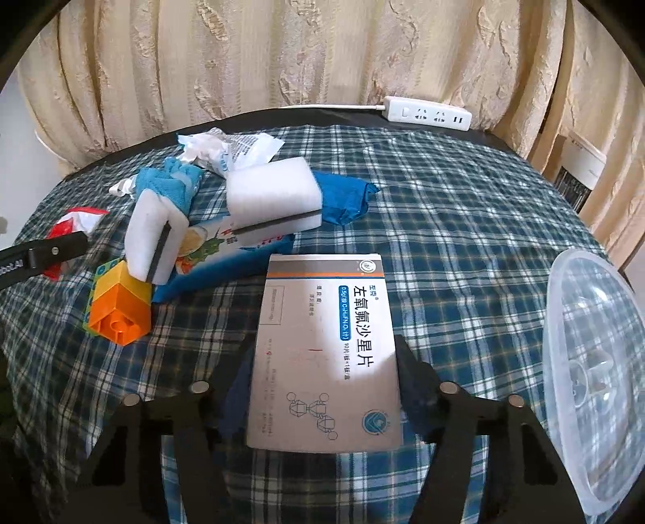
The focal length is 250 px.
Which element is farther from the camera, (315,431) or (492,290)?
(492,290)

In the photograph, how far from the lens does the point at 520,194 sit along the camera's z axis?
0.229 meters

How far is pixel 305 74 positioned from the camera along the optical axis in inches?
12.91

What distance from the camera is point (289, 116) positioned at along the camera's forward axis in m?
0.361

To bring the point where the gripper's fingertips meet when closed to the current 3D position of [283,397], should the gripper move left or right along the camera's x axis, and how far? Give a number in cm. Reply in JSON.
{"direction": "left", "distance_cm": 1.7}

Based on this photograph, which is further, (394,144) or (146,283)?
(394,144)

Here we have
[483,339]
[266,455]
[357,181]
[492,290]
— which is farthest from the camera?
[357,181]

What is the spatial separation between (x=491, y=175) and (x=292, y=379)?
0.331 meters

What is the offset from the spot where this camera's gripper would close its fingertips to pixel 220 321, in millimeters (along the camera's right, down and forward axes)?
(-61, -8, 4)

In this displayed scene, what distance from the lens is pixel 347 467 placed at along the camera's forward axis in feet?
0.281

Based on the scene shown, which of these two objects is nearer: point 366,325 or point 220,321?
point 366,325

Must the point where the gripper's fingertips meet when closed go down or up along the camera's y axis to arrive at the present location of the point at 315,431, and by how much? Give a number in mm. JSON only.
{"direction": "down", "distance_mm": 24}

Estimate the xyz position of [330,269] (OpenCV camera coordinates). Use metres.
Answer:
(0.004, -0.002, 0.128)

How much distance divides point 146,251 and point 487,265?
0.748 feet

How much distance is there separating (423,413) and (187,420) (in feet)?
0.243

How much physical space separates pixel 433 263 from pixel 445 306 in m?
0.035

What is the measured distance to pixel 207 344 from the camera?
12.4 centimetres

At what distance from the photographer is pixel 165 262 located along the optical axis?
125 millimetres

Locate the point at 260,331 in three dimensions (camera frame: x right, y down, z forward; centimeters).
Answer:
(-2.9, 2.7, 10.9)

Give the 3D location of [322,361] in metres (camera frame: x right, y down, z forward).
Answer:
(0.000, 0.037, 0.099)

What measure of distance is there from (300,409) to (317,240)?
115 millimetres

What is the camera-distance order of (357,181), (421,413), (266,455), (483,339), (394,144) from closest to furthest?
(421,413) < (266,455) < (483,339) < (357,181) < (394,144)

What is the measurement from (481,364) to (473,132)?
0.483 meters

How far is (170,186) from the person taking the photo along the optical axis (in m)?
0.162

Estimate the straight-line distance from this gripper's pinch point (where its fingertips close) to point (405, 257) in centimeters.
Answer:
7.9

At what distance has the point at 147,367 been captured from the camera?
0.112 meters

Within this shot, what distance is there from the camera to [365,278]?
12.4 centimetres
